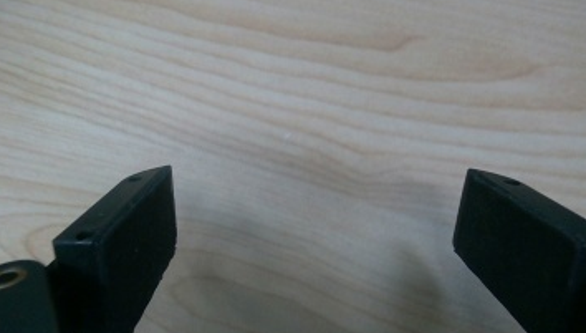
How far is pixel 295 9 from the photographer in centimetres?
17.0

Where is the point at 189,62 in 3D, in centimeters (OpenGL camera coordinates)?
(-4.4, 4.4, -15.2)

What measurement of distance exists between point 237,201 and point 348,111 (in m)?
0.056

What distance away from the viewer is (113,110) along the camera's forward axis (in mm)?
140

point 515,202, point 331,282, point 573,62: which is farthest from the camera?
point 573,62

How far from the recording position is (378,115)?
14.2 centimetres

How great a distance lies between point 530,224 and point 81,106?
152 millimetres

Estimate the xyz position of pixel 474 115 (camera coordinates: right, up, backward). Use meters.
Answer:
(0.071, 0.020, -0.144)

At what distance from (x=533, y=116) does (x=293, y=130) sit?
95 millimetres

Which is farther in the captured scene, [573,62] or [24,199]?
[573,62]

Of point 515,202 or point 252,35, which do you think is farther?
point 252,35

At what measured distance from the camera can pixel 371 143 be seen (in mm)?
135

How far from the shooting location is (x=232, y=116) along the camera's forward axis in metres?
0.139

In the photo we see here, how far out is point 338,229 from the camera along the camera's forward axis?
0.393 feet

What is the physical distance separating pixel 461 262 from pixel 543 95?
0.275ft

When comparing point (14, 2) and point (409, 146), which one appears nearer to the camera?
point (409, 146)

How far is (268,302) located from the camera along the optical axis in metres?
0.108

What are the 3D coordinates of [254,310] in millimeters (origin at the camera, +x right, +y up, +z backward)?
(-12, -43, -107)

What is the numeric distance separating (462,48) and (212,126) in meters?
0.114

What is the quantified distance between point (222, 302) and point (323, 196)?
4.8 centimetres

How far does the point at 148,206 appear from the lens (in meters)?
0.078

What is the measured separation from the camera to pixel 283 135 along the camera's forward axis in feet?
0.447

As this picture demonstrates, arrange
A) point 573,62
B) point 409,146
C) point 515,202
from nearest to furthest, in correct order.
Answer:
point 515,202, point 409,146, point 573,62
